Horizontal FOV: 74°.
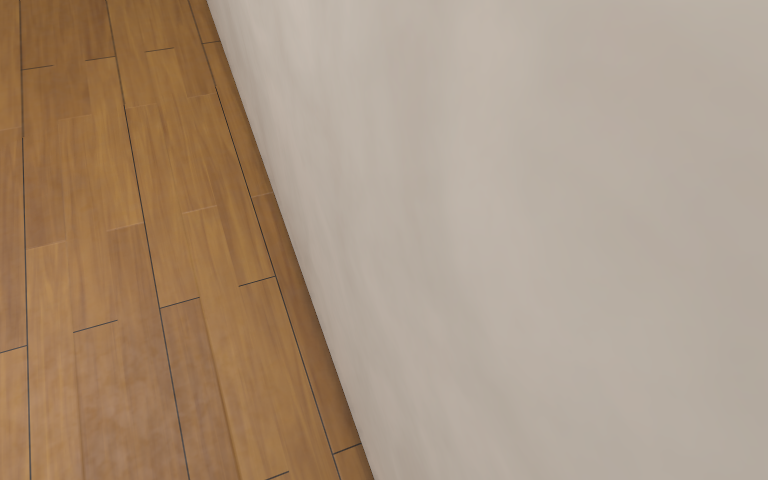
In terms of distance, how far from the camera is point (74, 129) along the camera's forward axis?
210.3 centimetres

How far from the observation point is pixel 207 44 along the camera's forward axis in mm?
2487

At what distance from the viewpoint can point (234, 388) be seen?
1.572 m

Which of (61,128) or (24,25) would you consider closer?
(61,128)

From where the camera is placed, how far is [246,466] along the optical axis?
1.452 m

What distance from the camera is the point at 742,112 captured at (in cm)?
21.0

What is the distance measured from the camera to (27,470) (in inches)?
54.99

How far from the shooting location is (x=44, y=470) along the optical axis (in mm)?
1400

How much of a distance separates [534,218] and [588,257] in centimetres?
5.7

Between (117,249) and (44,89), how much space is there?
954 mm

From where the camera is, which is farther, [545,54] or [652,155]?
[545,54]

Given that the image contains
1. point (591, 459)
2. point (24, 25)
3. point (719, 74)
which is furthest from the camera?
point (24, 25)

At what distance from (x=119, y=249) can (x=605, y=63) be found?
6.113 ft

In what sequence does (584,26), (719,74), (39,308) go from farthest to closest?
(39,308) → (584,26) → (719,74)

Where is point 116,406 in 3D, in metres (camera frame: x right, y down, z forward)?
(-0.786, 0.489, 1.511)

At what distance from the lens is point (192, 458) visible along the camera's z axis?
1.451 m

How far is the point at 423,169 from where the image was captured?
540 millimetres

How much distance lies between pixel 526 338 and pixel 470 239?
10.4 centimetres

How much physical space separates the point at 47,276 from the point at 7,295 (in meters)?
0.124

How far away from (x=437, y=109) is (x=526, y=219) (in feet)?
0.493

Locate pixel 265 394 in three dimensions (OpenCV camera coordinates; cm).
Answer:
(-36.2, 47.2, 157.0)

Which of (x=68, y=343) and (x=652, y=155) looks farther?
(x=68, y=343)

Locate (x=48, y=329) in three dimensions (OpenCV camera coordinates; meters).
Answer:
(-1.059, 0.282, 1.622)
